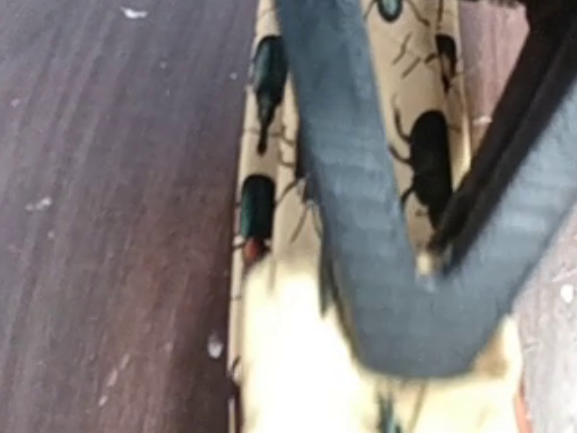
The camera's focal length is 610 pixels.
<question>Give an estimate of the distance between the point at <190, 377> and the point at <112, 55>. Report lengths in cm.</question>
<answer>They're about 8.9 cm apart.</answer>
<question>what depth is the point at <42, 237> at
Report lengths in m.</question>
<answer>I'd say 0.130 m.</answer>
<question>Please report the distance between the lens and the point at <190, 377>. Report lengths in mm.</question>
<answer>112 mm from the camera.</answer>
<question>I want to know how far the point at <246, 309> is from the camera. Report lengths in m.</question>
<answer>Somewhere near 0.086 m.</answer>
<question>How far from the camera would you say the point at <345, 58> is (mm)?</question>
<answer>The point at <345, 58> sits about 64 mm away.</answer>
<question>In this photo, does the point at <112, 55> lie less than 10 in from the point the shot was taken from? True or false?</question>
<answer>True</answer>
